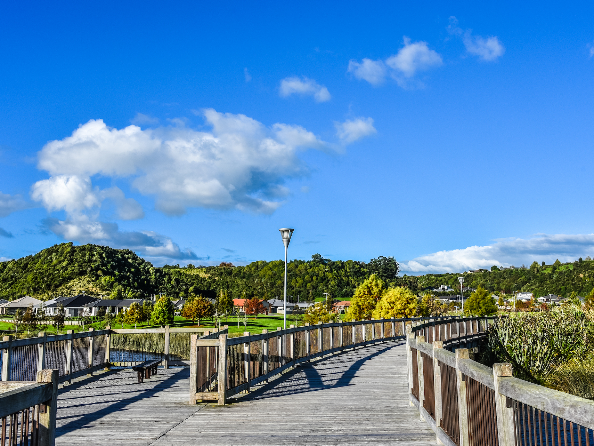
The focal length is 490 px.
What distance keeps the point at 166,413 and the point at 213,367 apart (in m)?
1.56

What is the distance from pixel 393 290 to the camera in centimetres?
4298

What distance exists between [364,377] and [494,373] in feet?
29.9

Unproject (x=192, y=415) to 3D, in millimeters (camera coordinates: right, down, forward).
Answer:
(-1727, 3188, 8084)

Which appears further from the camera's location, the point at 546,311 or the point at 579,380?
the point at 546,311

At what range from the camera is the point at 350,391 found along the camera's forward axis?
34.8 feet

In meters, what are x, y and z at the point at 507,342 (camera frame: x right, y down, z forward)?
(8.54, 4.85, 20.05)

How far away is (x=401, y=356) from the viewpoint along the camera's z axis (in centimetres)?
1832

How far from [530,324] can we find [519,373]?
594cm

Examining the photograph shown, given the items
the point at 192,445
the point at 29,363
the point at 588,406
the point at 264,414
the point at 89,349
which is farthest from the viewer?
the point at 89,349

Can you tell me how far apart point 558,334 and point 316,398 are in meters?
14.3

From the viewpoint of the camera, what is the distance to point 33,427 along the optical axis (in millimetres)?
3254

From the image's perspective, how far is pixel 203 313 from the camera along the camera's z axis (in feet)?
239

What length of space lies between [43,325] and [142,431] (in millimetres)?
76054

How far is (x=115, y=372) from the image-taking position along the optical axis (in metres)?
13.5

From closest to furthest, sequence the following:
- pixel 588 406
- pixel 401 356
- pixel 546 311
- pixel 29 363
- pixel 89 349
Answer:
pixel 588 406
pixel 29 363
pixel 89 349
pixel 401 356
pixel 546 311

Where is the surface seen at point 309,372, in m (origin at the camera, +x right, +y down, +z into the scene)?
(0.33, 4.13, 13.53)

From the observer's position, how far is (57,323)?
7345 centimetres

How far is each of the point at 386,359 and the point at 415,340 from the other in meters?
9.42

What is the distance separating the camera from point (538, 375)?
17001mm

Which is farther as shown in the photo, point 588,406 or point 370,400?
point 370,400

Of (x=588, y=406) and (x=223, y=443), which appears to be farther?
(x=223, y=443)

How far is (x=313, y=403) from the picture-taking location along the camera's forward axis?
30.2 ft
